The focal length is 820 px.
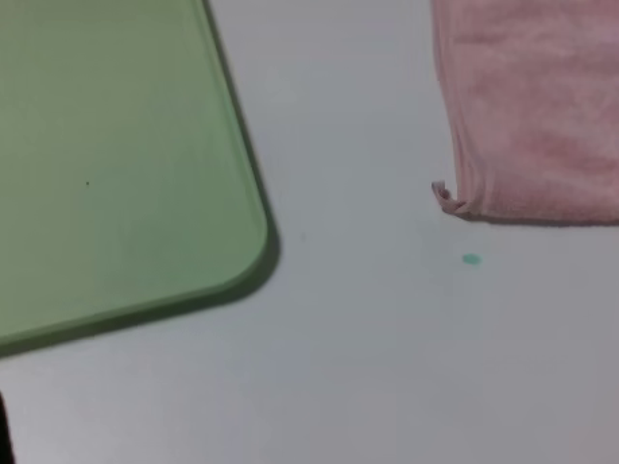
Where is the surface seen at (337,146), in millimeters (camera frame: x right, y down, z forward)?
(16, -47, 451)

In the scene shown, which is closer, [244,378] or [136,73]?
[244,378]

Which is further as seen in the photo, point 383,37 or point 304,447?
point 383,37

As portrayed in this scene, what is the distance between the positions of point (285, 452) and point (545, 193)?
186 millimetres

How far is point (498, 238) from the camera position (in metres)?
0.417

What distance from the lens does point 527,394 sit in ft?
1.226

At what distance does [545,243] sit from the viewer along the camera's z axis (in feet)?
1.359

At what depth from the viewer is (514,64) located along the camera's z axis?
0.472 metres

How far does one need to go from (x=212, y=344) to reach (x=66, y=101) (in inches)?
6.96

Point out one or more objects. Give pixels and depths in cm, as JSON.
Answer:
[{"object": "tray", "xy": [41, 109], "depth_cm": 46.9}]

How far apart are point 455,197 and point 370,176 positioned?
0.152 ft

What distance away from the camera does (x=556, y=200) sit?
16.57 inches

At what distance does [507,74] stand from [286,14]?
0.457 ft

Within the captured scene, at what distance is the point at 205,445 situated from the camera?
1.203 feet

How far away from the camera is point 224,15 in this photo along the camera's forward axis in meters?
0.506

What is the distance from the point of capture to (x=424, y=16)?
499 millimetres

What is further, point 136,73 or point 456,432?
point 136,73

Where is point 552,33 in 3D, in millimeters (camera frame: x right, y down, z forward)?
(143, -117, 485)
